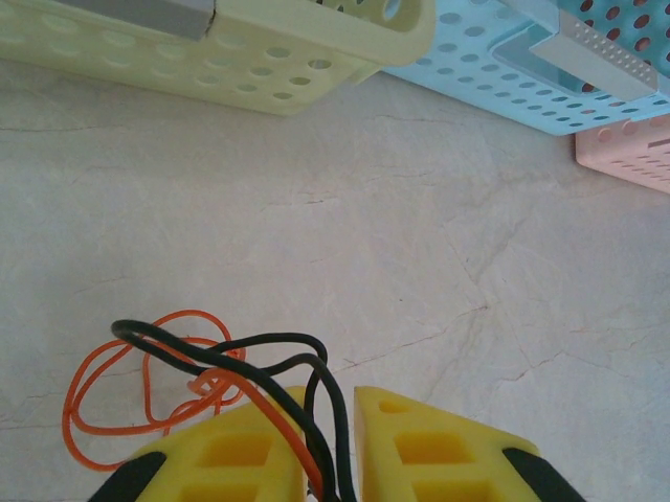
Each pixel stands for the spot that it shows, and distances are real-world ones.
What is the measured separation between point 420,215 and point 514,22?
9.8 cm

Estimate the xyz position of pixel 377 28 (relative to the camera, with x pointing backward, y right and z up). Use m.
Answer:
(-0.110, 0.013, 0.060)

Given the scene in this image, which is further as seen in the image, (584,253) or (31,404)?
(584,253)

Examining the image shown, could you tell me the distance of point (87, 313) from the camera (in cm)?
14.5

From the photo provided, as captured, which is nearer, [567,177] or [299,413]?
[299,413]

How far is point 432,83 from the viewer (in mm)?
218

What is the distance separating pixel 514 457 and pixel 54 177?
15.8 centimetres

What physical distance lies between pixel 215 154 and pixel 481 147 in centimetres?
16.4

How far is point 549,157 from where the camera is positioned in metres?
0.285

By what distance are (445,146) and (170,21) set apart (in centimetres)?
17.7

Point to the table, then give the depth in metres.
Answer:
(419, 263), 0.221 metres

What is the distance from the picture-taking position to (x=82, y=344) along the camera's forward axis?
0.469ft

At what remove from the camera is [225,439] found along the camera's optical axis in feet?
0.232

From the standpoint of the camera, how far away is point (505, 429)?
0.806 feet

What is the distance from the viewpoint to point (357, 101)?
0.208m

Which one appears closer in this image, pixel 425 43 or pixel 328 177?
pixel 425 43

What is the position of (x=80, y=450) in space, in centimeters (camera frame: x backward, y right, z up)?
(-14.1, -8.6, -6.9)

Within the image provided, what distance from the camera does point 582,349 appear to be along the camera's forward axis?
29.1cm
